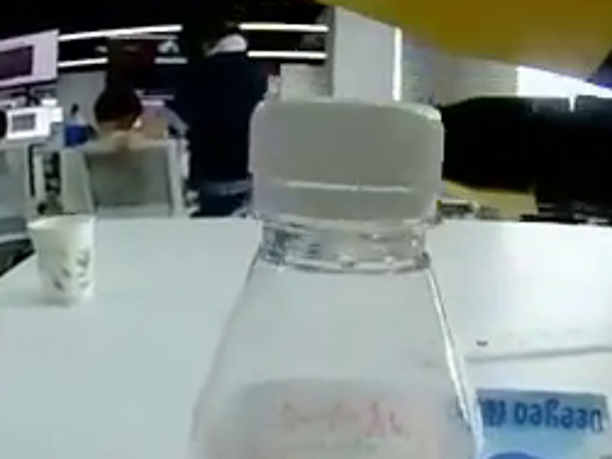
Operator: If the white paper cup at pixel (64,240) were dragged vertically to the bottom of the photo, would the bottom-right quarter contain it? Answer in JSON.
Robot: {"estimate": "no"}
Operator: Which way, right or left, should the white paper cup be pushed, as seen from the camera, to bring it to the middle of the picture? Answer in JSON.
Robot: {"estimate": "right"}
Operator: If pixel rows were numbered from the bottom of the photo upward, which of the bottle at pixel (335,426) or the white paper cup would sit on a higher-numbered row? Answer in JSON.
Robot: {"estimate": "the white paper cup"}
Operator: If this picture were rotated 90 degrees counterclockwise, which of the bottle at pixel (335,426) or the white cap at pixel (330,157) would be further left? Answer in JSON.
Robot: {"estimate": "the white cap"}
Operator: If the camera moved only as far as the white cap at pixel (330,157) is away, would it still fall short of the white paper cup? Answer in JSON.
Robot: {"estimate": "yes"}
